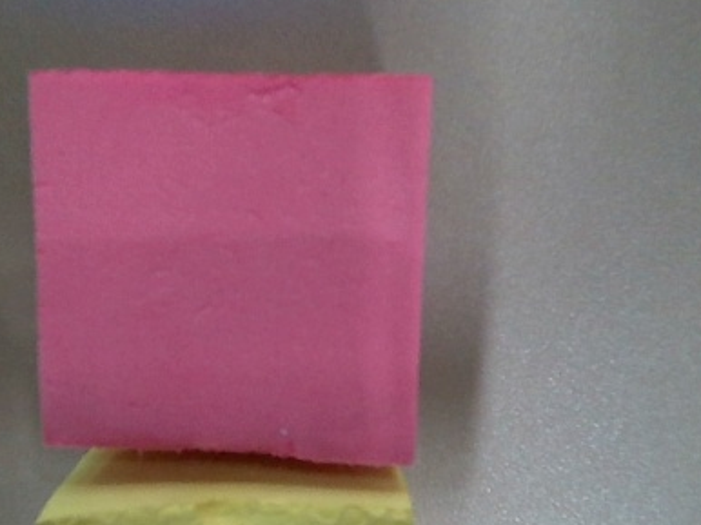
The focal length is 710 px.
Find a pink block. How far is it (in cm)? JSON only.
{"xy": [231, 217], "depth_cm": 10.4}
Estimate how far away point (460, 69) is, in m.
0.15
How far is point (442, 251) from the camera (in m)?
0.16
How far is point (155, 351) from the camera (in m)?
0.11
